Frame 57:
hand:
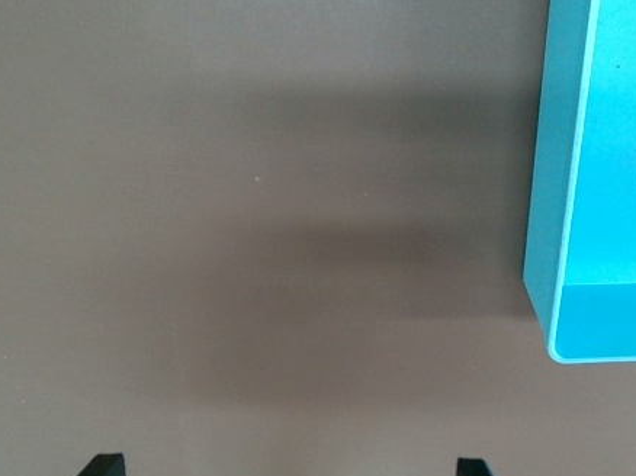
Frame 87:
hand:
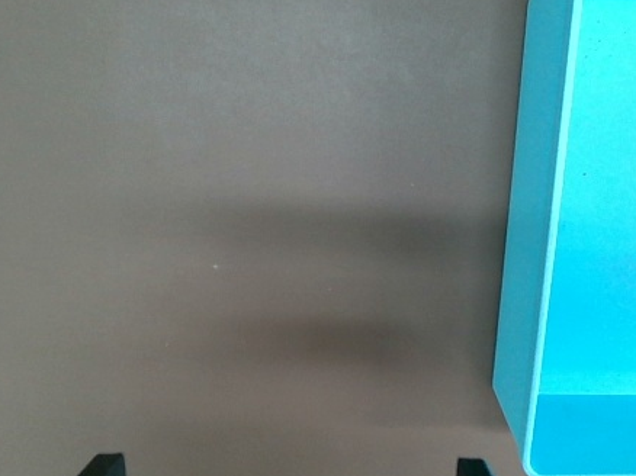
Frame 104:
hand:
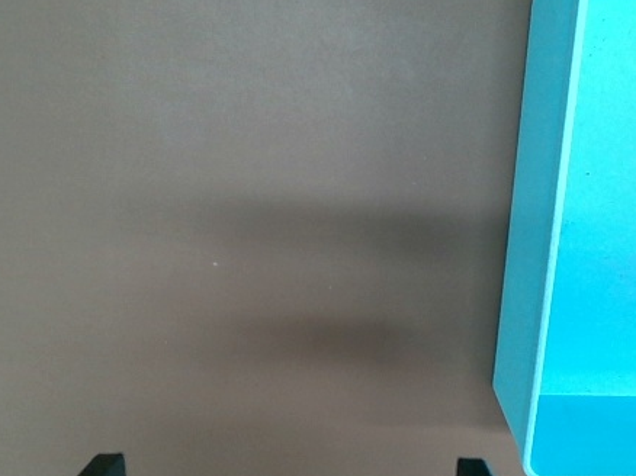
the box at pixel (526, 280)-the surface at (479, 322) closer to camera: The box at pixel (526, 280)
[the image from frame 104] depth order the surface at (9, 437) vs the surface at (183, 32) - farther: The surface at (9, 437)
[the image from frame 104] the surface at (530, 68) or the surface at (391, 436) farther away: The surface at (391, 436)
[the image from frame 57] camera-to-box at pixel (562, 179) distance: 0.353 m
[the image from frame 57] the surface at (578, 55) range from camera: 0.324 m
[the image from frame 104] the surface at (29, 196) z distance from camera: 0.410 m
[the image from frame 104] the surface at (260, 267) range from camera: 0.419 m
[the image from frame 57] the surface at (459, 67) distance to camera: 0.411 m
